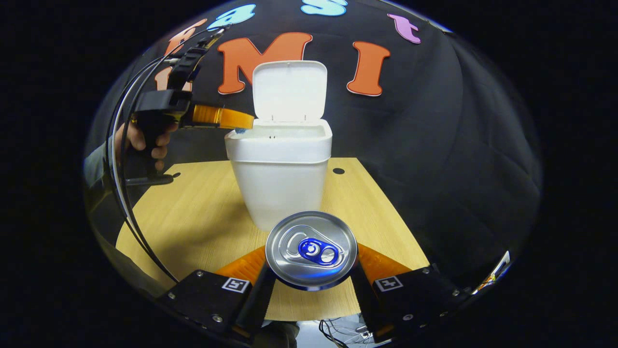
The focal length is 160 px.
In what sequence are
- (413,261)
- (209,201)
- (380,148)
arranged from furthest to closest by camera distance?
(380,148) > (209,201) > (413,261)

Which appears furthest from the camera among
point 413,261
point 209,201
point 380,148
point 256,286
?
point 380,148

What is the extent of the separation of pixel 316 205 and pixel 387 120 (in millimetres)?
549

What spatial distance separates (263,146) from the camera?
24.5cm

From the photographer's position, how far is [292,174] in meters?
0.281

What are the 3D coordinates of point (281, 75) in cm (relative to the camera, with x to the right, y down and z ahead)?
(-7.3, -29.4, 30.5)

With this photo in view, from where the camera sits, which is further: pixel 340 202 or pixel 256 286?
pixel 340 202

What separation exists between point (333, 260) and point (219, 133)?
2.402 ft

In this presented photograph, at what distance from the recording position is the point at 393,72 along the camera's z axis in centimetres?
40.8

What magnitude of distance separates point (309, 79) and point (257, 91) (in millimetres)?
142

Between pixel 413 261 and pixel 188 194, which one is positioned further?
pixel 188 194

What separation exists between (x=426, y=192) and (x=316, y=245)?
850 mm

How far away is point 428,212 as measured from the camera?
0.701 meters

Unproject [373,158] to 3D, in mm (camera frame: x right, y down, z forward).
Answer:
(325, -111, 741)

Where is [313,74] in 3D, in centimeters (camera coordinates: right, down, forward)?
(0.9, -29.1, 30.2)

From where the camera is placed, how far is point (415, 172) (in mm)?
660

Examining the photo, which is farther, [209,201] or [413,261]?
[209,201]

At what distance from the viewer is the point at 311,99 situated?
354 millimetres

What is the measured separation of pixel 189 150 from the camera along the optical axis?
2.129ft

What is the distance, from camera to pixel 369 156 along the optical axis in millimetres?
742

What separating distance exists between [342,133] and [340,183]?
0.844 ft

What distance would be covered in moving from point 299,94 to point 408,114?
494mm

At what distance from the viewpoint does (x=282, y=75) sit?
30.5 cm
